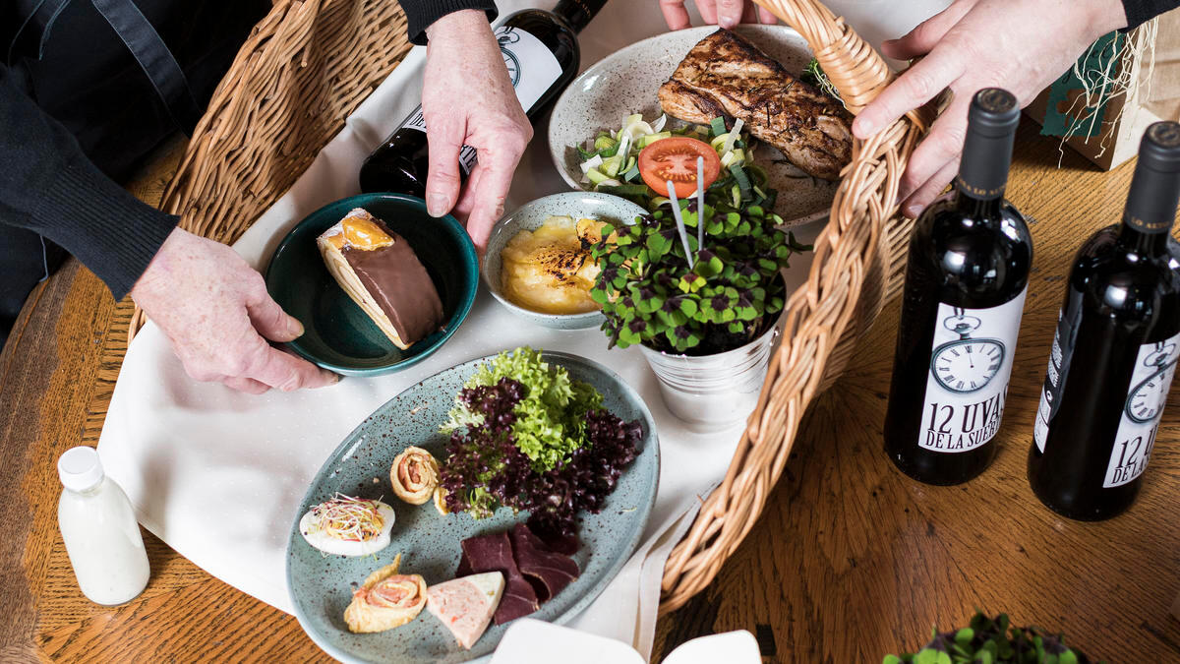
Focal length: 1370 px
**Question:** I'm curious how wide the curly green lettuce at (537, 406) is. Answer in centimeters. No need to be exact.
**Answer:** 9 cm.

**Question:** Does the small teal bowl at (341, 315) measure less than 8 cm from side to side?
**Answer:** No.

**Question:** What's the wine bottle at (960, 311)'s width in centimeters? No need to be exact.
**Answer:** 8 cm.

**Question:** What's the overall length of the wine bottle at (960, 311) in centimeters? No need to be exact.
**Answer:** 25 cm.

